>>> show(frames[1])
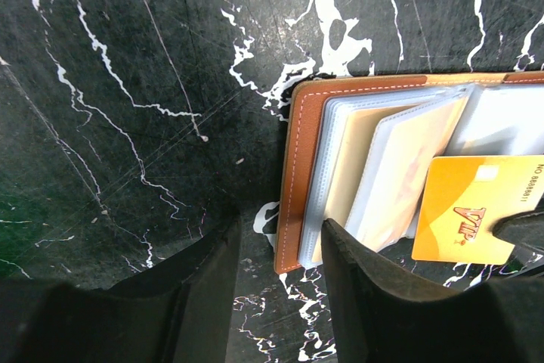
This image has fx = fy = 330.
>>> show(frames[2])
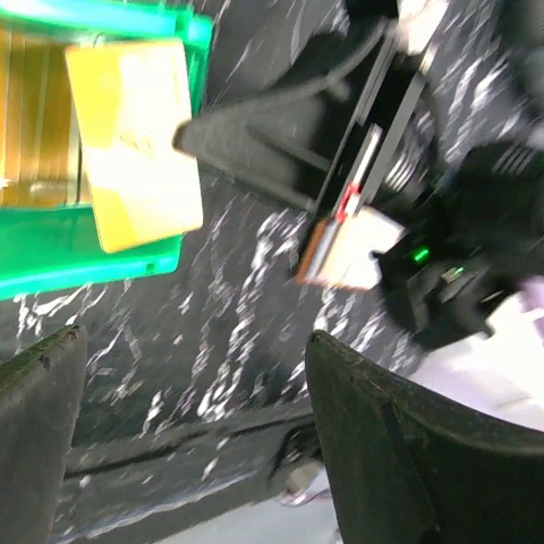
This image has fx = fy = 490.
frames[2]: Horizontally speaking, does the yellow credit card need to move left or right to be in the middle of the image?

right

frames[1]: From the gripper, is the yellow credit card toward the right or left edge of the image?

right

